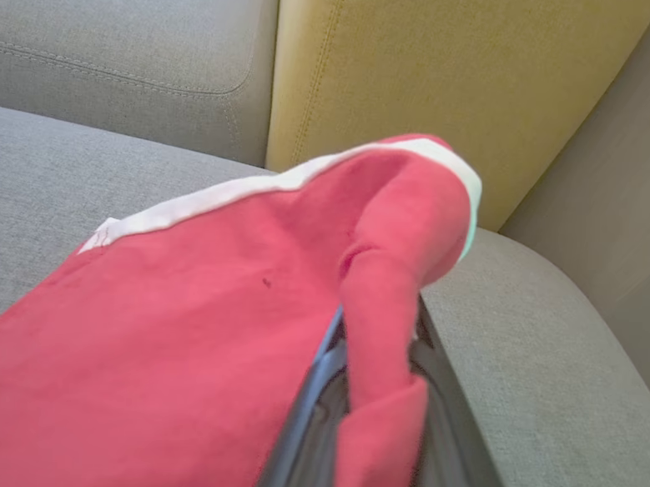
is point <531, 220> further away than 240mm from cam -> yes
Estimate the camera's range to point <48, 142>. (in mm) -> around 260mm
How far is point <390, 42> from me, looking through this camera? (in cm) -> around 34.5cm
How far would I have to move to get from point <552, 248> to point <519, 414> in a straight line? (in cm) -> around 30.5cm
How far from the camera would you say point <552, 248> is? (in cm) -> around 44.8cm
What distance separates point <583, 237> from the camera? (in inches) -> around 16.1in
